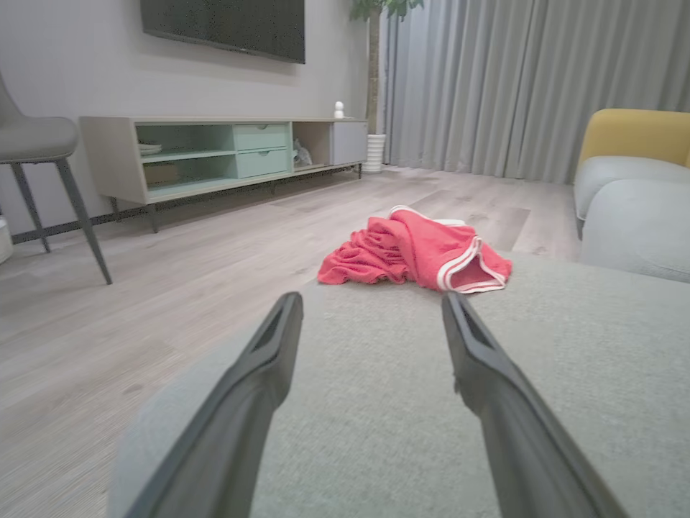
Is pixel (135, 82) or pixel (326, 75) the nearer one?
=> pixel (135, 82)
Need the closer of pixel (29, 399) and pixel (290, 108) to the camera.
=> pixel (29, 399)
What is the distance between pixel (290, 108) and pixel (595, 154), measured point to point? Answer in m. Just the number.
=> 2.28
